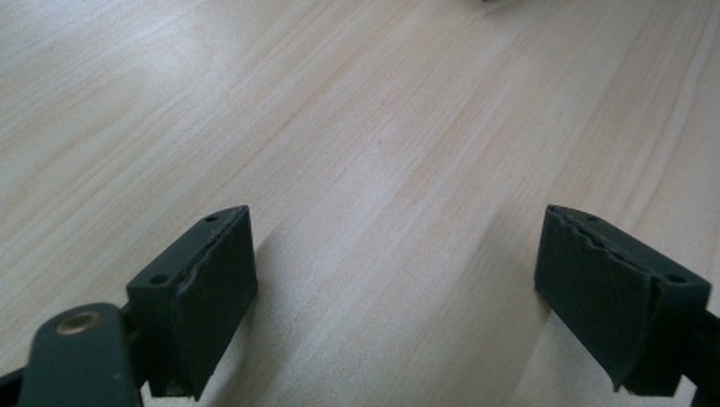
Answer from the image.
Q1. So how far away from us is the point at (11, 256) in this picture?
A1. The depth is 10.6 cm.

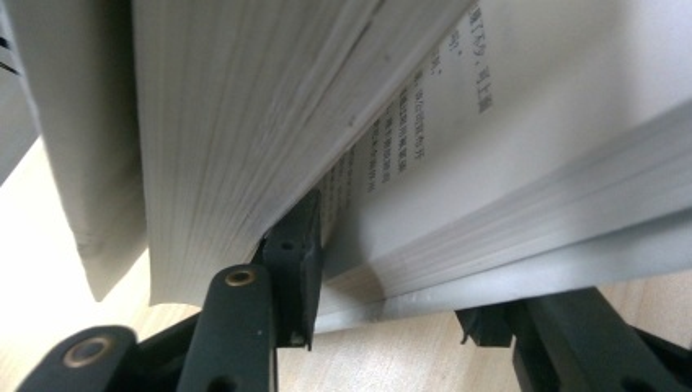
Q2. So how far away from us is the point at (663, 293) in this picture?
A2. The depth is 14.1 cm.

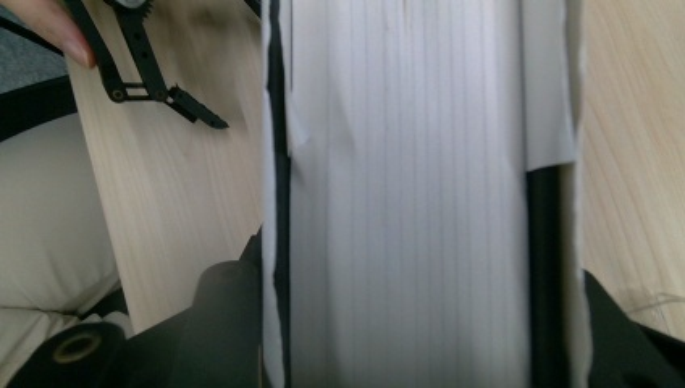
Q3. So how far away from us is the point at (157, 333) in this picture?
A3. The depth is 6.2 cm.

